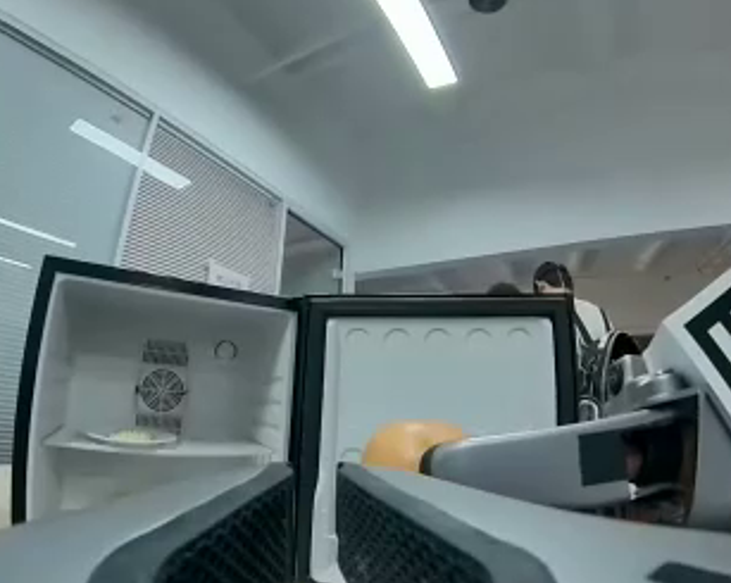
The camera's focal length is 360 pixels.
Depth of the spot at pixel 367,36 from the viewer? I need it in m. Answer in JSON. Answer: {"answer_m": 2.31}
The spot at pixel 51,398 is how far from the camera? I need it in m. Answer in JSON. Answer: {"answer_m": 0.39}
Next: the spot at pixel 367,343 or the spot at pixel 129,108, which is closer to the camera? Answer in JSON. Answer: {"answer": "spot at pixel 367,343"}
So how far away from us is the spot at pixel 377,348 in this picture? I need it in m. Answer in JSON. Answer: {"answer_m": 0.53}
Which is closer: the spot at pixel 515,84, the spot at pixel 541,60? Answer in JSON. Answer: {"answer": "spot at pixel 541,60"}
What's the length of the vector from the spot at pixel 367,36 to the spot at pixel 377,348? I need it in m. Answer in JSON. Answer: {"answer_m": 2.64}
